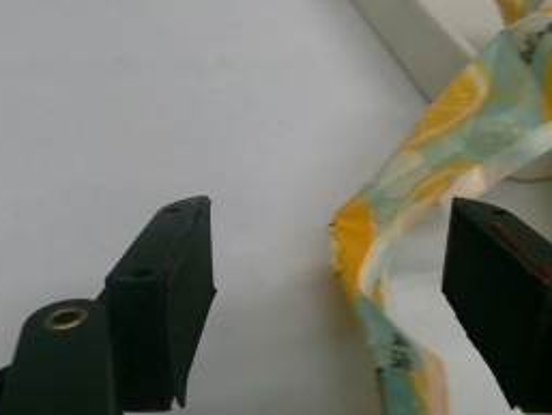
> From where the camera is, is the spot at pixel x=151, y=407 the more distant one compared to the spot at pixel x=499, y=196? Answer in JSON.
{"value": false}
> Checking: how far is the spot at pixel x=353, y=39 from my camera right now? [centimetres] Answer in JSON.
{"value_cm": 25.9}
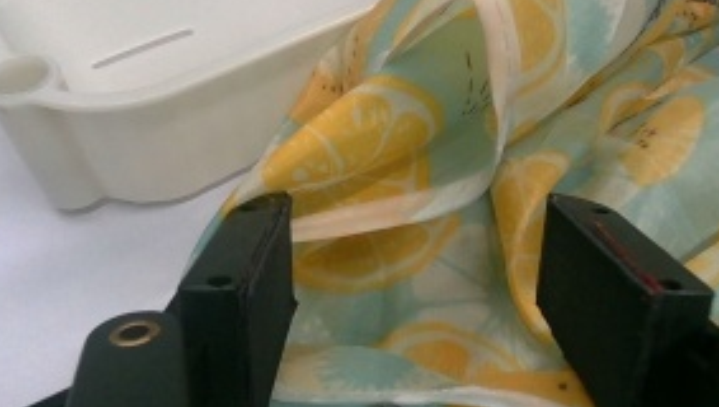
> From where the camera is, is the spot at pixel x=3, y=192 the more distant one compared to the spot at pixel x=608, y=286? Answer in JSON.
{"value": true}
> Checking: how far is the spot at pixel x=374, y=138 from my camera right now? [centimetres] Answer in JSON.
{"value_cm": 9.5}
